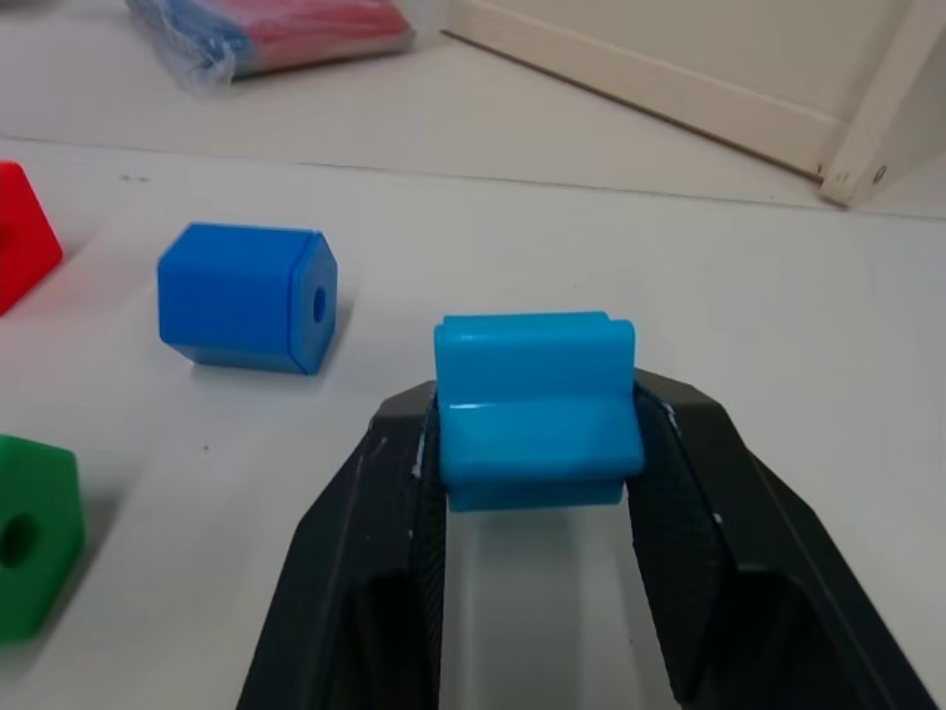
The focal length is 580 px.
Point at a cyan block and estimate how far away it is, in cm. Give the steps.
Position in the image: (535, 407)
Opposite edges: (441, 414), (634, 405)
Apparent size = √((634 - 441)² + (414 - 405)²) = 193 px
True size ≈ 2.9 cm
Depth = focal length · true size / apparent size = 580 · 2.9 / 193 = 8.7 cm
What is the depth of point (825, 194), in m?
0.238
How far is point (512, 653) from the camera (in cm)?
9.5
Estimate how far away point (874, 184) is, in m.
0.240
